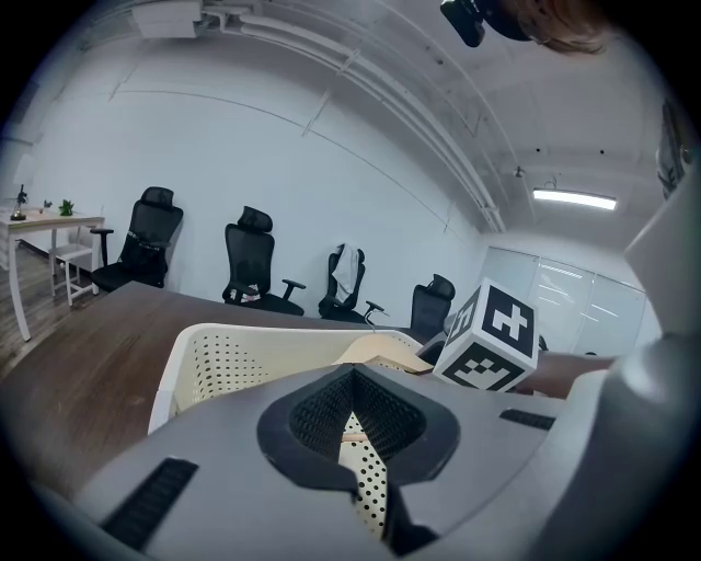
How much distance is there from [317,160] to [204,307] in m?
1.713

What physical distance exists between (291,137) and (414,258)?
214.6cm

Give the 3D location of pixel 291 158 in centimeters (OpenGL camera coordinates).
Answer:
(-57.3, 123.0, -135.4)

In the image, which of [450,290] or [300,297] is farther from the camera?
[300,297]

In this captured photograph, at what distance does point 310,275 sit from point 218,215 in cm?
109.8

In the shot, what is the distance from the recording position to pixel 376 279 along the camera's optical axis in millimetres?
2136

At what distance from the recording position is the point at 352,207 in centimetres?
175.7

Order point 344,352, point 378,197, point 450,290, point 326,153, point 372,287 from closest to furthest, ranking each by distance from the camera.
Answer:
point 344,352
point 450,290
point 326,153
point 378,197
point 372,287

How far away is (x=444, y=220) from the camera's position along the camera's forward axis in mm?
2455

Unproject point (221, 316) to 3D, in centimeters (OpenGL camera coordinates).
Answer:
(-35.6, -9.2, -38.8)

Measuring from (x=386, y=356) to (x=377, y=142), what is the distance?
2.322m

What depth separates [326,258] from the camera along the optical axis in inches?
70.61

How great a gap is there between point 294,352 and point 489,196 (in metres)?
3.224

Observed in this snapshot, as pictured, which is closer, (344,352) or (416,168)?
(344,352)

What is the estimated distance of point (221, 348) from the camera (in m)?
0.153

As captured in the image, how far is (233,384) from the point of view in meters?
0.169

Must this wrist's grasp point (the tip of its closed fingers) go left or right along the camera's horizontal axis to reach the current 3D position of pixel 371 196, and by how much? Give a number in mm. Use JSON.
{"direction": "right", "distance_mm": 249}

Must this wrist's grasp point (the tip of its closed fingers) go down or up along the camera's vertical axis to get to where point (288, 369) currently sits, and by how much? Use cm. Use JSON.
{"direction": "down", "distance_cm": 7.0}

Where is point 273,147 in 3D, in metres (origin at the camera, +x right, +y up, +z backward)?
(-0.741, 1.311, -1.247)

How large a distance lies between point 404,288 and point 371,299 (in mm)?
579

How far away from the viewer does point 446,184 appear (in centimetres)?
230.6

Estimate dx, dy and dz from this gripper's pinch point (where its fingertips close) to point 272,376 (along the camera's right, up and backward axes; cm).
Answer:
(-11.6, -7.6, -8.9)

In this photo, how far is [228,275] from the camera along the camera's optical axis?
1.415 m

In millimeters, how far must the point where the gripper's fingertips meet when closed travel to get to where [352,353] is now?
142

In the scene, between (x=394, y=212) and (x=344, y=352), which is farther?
(x=394, y=212)

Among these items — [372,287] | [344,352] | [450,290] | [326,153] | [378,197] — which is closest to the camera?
[344,352]

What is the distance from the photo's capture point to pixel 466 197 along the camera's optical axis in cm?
262.1
